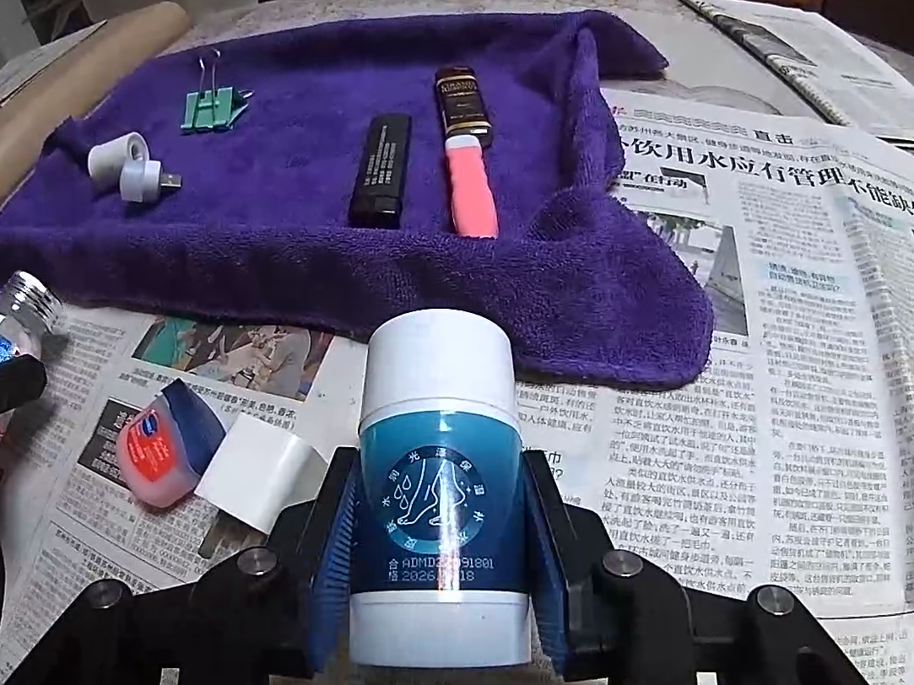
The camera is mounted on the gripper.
<question>Jaw opening for the blue stick tube (centimetres)? Number only.</question>
<answer>3.0</answer>
